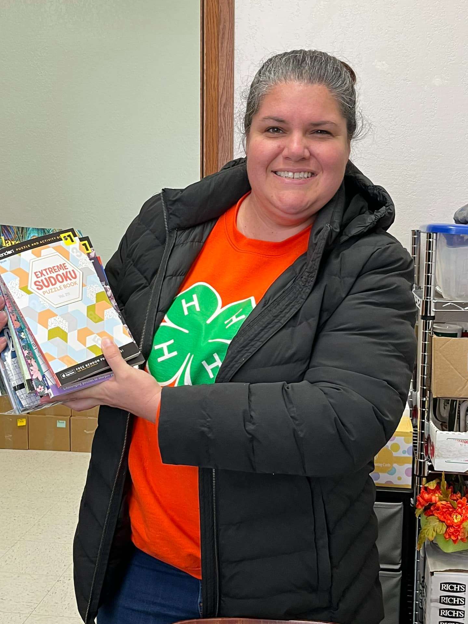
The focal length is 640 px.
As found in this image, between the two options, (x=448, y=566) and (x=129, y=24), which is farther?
(x=129, y=24)

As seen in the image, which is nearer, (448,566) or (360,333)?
(360,333)

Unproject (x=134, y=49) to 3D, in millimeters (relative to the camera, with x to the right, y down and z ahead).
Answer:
(-551, -1452, 3521)

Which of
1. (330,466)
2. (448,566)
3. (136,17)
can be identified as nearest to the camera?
(330,466)

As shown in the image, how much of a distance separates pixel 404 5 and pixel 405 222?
27.9 inches

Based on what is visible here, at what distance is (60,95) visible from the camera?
3.71 meters

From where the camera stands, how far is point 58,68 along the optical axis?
3.66m

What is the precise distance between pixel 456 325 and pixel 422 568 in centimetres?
72

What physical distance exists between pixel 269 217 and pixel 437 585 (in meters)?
1.19

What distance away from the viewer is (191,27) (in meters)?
3.17

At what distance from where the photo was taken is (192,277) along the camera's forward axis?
1236 millimetres

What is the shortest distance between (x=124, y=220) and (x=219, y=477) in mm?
2964

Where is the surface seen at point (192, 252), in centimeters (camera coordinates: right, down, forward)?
(-8, -12, 125)

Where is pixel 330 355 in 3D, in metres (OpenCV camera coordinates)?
(0.16, 0.07, 1.05)

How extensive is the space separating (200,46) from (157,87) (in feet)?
4.26

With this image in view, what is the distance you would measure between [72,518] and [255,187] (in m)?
2.50

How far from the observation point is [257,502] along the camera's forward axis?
1101 mm

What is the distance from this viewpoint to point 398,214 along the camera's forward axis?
86.1 inches

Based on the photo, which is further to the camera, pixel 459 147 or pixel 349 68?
pixel 459 147

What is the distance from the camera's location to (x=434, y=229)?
1715 millimetres

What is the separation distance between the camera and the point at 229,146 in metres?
2.25

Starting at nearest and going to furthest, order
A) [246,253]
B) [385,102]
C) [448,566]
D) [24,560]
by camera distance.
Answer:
[246,253] → [448,566] → [385,102] → [24,560]

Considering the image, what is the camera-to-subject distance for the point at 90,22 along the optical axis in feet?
11.7
